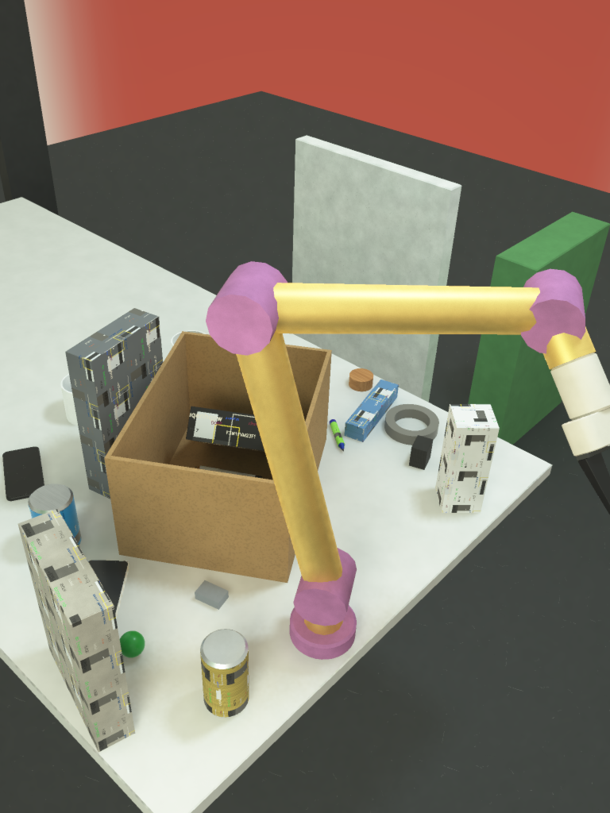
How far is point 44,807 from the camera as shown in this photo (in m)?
1.931

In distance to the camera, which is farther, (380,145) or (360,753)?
(380,145)

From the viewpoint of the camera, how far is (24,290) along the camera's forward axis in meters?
2.141

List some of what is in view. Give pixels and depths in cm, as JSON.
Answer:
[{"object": "box", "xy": [371, 410], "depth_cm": 169.3}]

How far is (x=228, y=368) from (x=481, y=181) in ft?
14.226

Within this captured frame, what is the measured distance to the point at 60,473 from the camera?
155.5 centimetres

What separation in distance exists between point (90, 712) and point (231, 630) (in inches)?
8.33

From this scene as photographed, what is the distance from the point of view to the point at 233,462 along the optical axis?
62.75 inches

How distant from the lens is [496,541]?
8.864 ft

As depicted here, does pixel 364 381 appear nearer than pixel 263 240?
Yes

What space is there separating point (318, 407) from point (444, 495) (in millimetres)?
286

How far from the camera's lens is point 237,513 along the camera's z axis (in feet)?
4.185

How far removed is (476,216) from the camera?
4.955 meters

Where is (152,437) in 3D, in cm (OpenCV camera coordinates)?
(-27.9, 5.7, 145.6)

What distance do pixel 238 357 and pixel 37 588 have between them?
0.446 m

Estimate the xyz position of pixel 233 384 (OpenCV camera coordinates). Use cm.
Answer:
(-14.6, -4.4, 162.1)

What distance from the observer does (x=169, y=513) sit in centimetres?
130.5

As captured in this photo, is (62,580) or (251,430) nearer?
(62,580)
